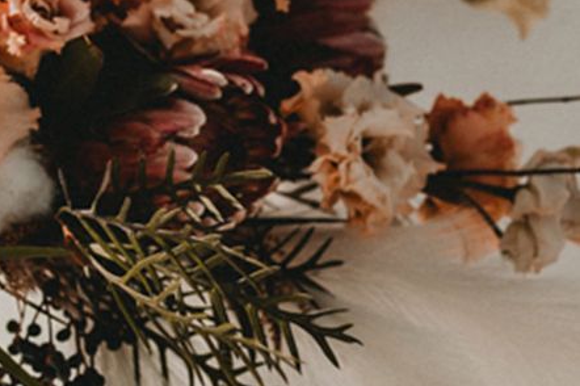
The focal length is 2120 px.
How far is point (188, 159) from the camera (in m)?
0.742
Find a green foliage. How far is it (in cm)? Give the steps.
Pixel: (214, 288)
Endpoints: (64, 209), (336, 359)
Apparent size = √((336 - 64)² + (359 - 209)²) = 311 px
Actual size ≈ 10.9 cm
Depth = focal length · actual size / apparent size = 2120 · 10.9 / 311 = 74.3 cm
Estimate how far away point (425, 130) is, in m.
0.814
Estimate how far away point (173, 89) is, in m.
0.751
